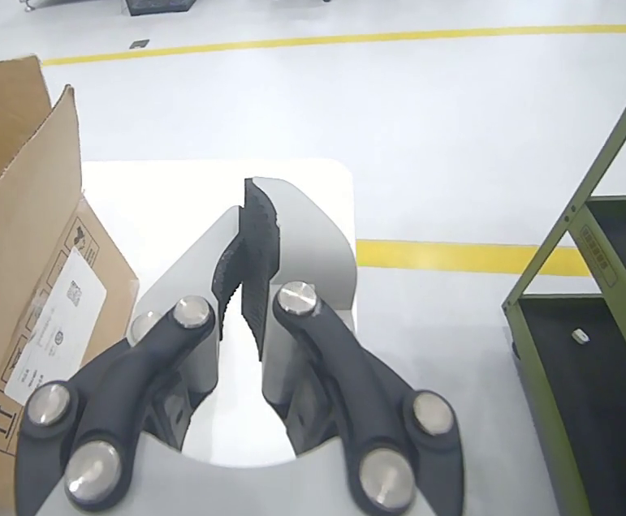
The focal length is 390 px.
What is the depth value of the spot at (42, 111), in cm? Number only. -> 28.8
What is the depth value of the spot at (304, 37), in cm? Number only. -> 213.7
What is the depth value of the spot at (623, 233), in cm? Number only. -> 68.3
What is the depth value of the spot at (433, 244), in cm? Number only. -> 127.9
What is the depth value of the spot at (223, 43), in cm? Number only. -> 215.3
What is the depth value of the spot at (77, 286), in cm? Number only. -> 32.9
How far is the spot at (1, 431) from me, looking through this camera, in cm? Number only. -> 23.5
